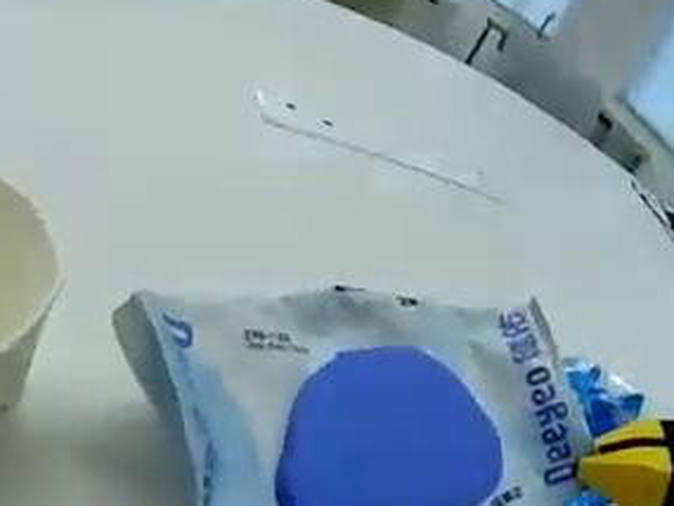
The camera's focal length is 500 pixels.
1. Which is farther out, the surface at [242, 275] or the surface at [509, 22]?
surface at [509, 22]
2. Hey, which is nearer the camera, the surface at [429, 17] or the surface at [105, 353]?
surface at [105, 353]
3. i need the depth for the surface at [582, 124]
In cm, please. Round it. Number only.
155
